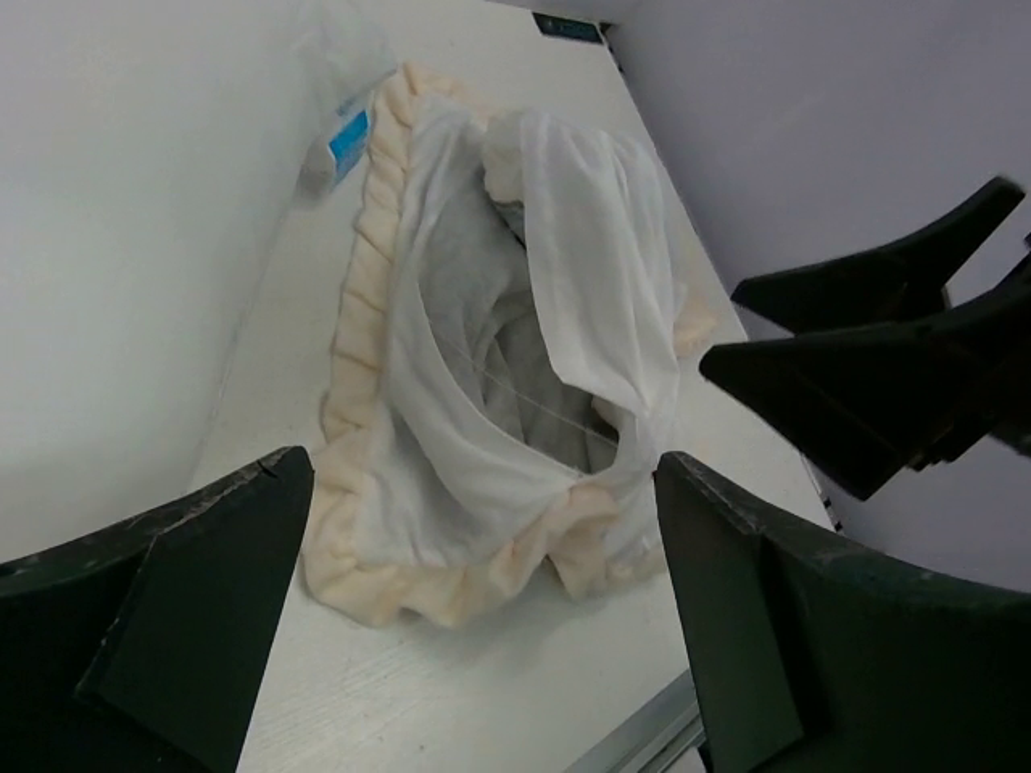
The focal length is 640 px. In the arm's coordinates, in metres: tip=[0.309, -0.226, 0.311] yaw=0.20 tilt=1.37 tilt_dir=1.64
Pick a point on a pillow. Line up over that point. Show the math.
Pillow: at (158, 128)
Where the gripper would land: (222, 598)
Offset right in the picture ≈ -0.092 m
Offset up in the picture ≈ 0.161 m
Picture right, in the arm's axes = (cos(yaw), sin(yaw)) = (cos(0.20), sin(0.20)) = (0.980, 0.199)
Picture up, in the arm's axes = (-sin(yaw), cos(yaw)) = (-0.199, 0.980)
Move = offset right * picture right + offset up * picture up = -0.092 * (0.980, 0.199) + 0.161 * (-0.199, 0.980) = (-0.122, 0.139) m
Target = tip + move = (0.309, -0.226) + (-0.122, 0.139) = (0.187, -0.087) m
Length of the move = sqrt((-0.122)^2 + 0.139^2) = 0.185 m
Lined up to begin with (within 0.02 m)? 0.185 >= 0.02, so no
